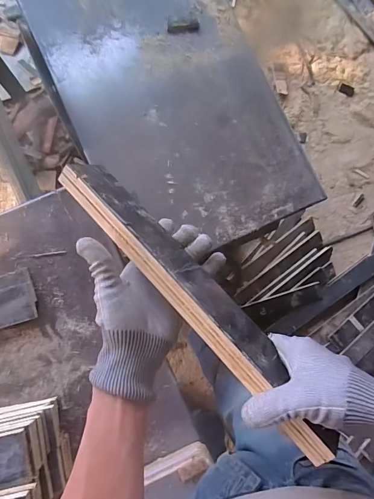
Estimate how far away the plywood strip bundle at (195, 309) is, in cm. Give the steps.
Opposite edges: (74, 164), (335, 453)
True size ≈ 43.0 cm
Size in pixels = √((335 - 74)² + (453 - 164)²) = 389 px
Focal length ≈ 350 px
Distance from the camera = focal length · true size / size in pixels = 350 · 43.0 / 389 = 38.7 cm
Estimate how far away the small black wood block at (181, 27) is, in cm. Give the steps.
Opposite edges: (167, 28), (199, 25)
True size ≈ 6.4 cm
Size in pixels = √((199 - 167)² + (28 - 25)²) = 32 px
Distance from the camera = focal length · true size / size in pixels = 350 · 6.4 / 32 = 70.0 cm
